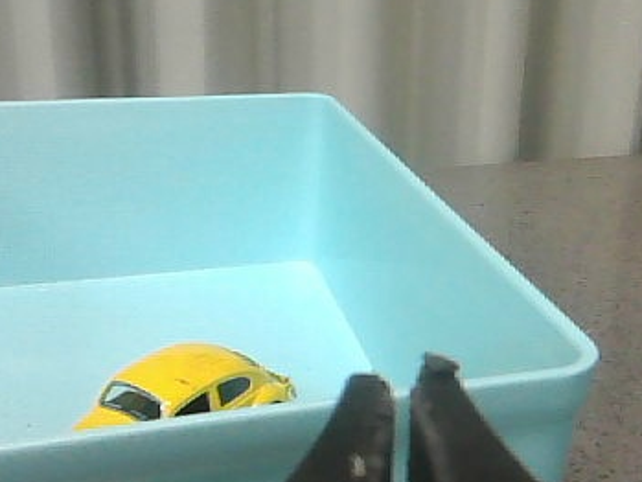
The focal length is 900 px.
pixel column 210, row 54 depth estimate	67 centimetres
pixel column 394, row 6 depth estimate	69 centimetres
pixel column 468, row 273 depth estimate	30 centimetres
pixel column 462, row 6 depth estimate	70 centimetres
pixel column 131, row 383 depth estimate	33 centimetres
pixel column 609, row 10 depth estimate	73 centimetres
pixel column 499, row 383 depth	22 centimetres
